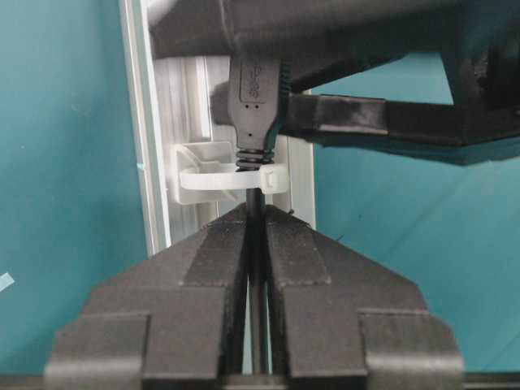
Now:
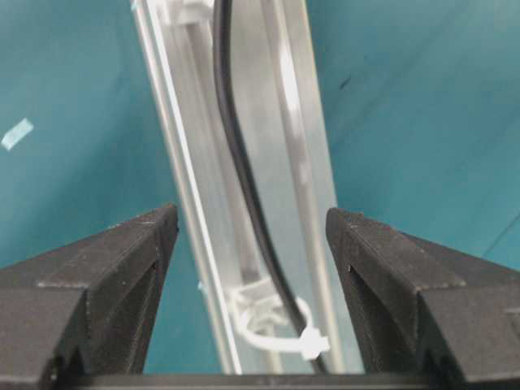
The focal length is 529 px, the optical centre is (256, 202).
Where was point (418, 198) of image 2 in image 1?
hidden
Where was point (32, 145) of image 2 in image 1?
[11, 298]
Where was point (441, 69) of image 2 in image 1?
[430, 229]
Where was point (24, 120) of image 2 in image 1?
[6, 275]
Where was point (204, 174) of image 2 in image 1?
hidden
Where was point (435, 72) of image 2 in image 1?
[424, 232]
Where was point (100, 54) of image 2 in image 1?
[98, 207]
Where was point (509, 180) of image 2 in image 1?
[480, 334]
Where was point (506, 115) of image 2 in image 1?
[484, 273]
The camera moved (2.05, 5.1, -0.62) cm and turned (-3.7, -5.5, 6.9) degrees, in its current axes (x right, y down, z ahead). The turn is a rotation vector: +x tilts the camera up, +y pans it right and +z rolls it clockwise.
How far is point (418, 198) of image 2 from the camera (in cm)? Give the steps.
In image 1: hidden, so can't triangulate
Depth ~ 27.7 cm
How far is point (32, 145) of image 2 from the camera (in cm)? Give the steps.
In image 1: (11, 298)
Lens distortion: small
Corrected for the turn = (11, 298) rotated by (3.7, 5.5, -6.9) degrees = (83, 285)
Shift in y = 285 - 145 = 140 px
Pixels from centre = 285 - 202 = 83 px
Depth = (focal length * move down - pixels from centre * move ahead) / shift = (529 * 5.1 - 83 * (-0.62)) / 140 = (2697.9 - (-51.46)) / 140 = 2749.36 / 140 = 19.6 cm
